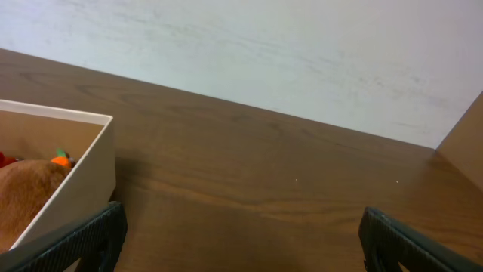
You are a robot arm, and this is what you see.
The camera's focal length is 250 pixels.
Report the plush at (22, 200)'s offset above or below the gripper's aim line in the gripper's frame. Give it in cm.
You'd move 4.8 cm down.
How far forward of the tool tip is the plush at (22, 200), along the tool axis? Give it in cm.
7.1 cm in the pointing direction.
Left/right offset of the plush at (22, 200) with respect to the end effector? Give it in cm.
That's 16.2 cm left.
